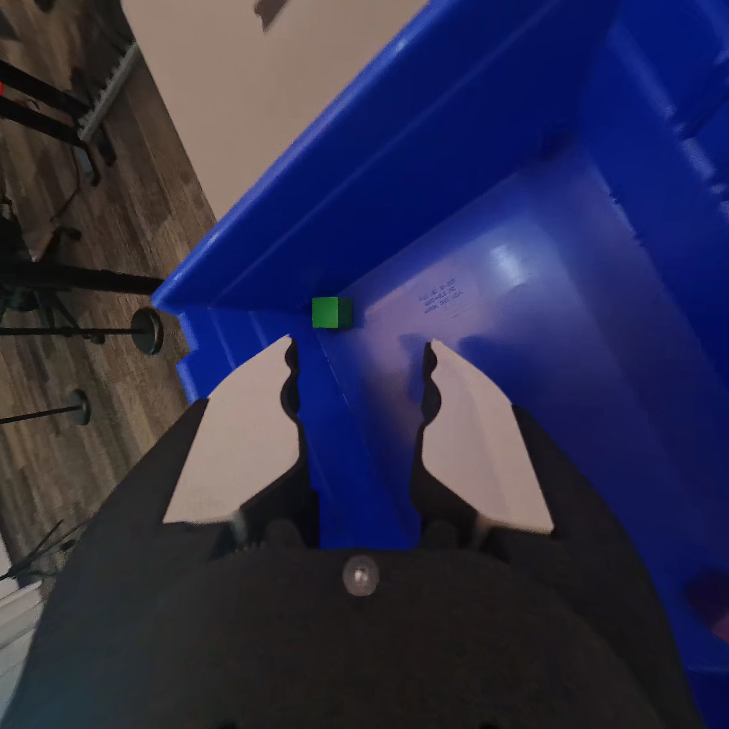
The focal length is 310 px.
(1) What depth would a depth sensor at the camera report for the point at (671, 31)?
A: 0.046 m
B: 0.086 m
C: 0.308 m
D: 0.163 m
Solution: B
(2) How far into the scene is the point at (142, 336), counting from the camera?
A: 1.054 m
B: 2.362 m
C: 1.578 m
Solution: C
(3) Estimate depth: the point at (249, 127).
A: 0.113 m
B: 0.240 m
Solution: B
